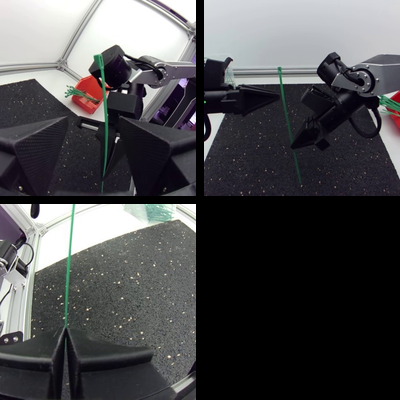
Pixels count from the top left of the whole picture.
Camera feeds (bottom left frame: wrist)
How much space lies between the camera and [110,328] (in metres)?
0.233

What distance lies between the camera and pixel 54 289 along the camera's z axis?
31.8 centimetres

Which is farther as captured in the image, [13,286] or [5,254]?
[13,286]

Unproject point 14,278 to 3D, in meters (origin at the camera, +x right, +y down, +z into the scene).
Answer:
(-0.259, -0.073, 0.319)

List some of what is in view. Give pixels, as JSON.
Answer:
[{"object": "tie", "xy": [68, 272]}]

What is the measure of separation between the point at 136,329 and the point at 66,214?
2.118 ft

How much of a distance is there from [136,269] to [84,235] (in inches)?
10.73

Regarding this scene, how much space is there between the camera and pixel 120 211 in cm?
45.2

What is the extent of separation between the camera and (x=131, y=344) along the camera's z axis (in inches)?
8.22

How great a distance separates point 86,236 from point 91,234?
2.1 cm

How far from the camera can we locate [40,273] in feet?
1.216

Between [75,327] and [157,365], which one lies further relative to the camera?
[75,327]

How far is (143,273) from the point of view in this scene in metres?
0.266

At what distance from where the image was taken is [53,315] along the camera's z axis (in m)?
0.281

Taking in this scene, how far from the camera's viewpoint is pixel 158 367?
17.5 centimetres

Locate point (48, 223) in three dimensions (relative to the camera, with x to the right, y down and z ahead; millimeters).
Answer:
(-250, -437, 541)

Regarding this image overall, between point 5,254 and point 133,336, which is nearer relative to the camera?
point 133,336

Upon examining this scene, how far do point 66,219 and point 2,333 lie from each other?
24.77 inches
